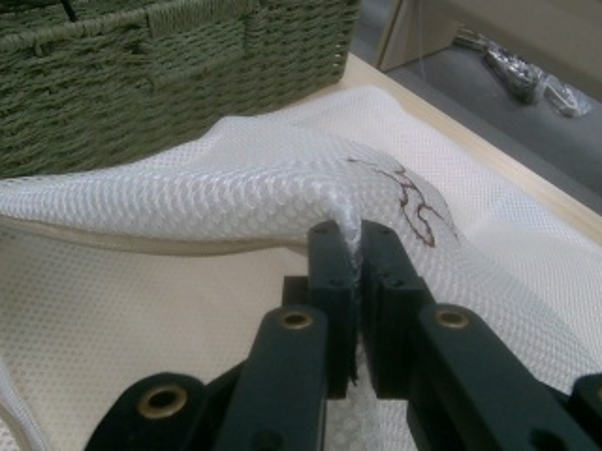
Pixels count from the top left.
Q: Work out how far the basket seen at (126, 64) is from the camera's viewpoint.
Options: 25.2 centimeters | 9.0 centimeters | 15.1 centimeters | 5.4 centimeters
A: 25.2 centimeters
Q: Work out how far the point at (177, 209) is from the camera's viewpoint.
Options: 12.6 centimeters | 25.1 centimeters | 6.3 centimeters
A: 12.6 centimeters
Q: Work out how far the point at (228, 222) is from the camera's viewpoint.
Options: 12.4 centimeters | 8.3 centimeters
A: 12.4 centimeters
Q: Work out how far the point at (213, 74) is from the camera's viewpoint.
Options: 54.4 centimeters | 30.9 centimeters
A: 30.9 centimeters
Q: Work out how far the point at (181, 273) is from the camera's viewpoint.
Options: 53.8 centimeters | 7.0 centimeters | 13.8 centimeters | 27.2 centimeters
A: 27.2 centimeters
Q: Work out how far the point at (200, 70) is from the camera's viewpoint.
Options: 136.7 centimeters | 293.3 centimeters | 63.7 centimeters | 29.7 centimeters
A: 29.7 centimeters
